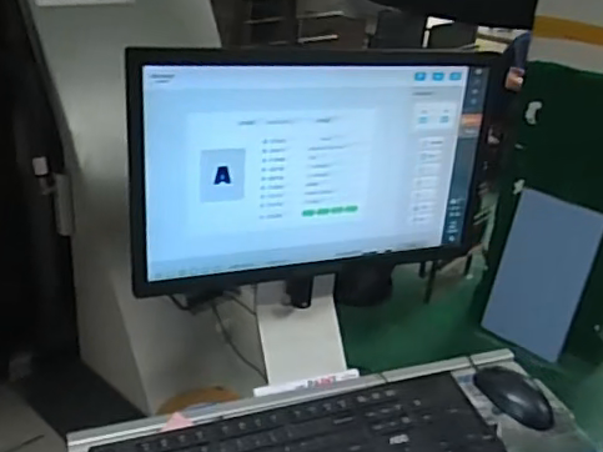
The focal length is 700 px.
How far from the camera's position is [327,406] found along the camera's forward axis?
31.88 inches

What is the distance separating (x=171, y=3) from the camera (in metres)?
1.03

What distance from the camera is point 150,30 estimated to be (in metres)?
1.03

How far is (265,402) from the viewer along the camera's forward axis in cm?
82.9

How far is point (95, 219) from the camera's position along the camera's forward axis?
3.186ft

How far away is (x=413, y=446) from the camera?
0.78 m

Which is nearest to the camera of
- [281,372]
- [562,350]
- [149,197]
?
[149,197]

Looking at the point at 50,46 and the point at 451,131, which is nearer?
the point at 451,131

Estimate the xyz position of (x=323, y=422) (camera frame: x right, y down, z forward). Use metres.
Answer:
(0.026, 0.225, 0.791)

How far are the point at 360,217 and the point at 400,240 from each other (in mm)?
70

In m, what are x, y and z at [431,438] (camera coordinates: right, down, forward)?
(0.150, 0.245, 0.794)

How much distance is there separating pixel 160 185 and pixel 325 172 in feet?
0.62

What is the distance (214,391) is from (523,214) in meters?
2.03

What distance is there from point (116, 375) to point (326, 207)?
445 millimetres

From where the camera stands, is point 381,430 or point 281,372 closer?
point 381,430

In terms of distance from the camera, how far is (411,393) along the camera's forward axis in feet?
2.79

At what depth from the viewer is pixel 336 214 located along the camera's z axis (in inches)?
32.53

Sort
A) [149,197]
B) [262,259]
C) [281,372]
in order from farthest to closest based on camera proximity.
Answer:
1. [281,372]
2. [262,259]
3. [149,197]

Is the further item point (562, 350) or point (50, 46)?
point (562, 350)

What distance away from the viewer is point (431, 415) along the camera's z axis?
2.706 ft

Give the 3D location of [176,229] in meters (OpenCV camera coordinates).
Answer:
(-0.133, 0.004, 0.747)

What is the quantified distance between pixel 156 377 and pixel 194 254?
1.035 feet

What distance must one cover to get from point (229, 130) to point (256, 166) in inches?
2.04
